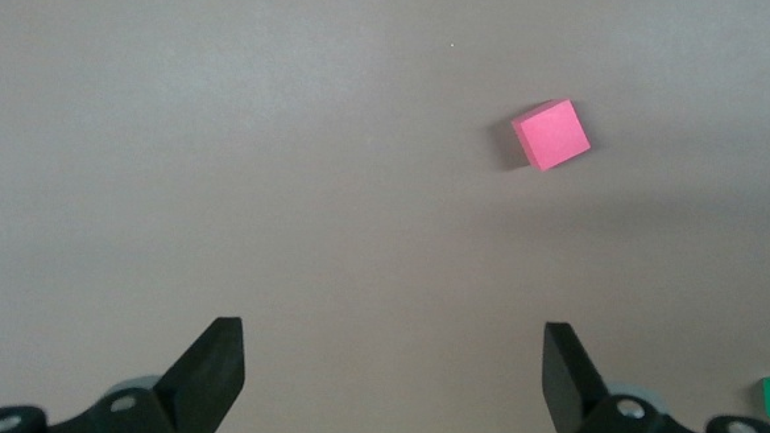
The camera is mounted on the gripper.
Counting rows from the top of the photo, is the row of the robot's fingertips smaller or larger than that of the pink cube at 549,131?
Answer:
Larger.
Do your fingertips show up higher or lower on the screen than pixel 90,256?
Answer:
Lower.
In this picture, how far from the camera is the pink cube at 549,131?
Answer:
553 mm.
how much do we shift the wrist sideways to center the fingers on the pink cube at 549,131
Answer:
Right 143 mm.
